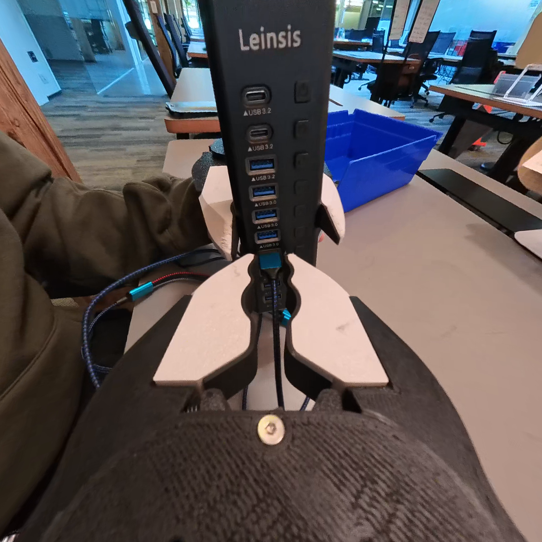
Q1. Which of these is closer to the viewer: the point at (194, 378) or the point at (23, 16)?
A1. The point at (194, 378)

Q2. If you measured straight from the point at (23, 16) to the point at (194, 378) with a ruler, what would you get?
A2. 6101mm

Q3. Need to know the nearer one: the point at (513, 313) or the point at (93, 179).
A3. The point at (513, 313)

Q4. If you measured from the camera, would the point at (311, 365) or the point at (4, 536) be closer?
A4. The point at (311, 365)

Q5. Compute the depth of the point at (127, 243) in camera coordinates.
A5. 285mm

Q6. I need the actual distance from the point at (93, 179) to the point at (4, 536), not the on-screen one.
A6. 2410mm

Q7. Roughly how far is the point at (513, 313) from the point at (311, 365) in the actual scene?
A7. 352mm

